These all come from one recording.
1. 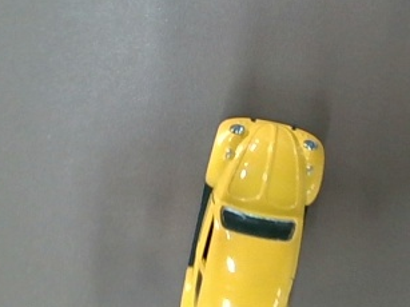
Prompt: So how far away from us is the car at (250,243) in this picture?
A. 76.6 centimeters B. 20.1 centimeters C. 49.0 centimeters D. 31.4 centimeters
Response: B

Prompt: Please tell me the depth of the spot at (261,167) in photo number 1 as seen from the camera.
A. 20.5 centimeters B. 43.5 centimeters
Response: A

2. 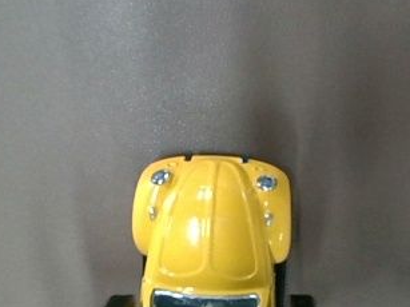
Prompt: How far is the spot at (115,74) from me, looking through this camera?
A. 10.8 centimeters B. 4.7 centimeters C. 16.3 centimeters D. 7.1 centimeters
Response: C

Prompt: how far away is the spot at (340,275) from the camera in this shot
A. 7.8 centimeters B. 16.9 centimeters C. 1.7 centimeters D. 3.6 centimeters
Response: B

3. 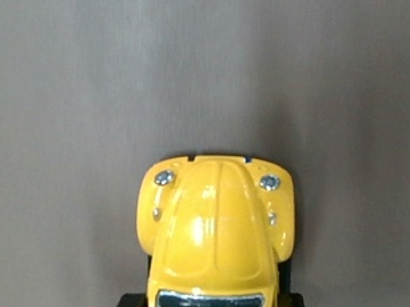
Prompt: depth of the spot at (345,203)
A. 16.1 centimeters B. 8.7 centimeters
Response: A

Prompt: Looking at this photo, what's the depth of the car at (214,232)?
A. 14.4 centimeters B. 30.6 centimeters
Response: A

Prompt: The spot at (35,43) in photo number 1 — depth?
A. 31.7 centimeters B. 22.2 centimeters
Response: B

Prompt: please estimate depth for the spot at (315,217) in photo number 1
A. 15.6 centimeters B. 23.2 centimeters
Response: B

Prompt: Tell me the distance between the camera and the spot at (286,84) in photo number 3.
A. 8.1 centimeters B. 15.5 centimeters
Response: B

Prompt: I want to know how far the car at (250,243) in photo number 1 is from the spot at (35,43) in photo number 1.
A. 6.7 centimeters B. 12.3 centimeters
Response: B

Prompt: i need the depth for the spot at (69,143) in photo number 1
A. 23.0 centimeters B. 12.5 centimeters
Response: A

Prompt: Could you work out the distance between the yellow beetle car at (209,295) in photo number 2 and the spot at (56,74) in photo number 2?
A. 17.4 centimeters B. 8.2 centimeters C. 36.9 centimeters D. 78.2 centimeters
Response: B

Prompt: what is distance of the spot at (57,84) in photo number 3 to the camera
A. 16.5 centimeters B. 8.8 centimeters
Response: A

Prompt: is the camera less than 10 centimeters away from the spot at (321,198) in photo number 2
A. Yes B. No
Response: B

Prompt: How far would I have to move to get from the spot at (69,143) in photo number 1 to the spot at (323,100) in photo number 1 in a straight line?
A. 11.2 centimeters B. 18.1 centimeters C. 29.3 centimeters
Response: A

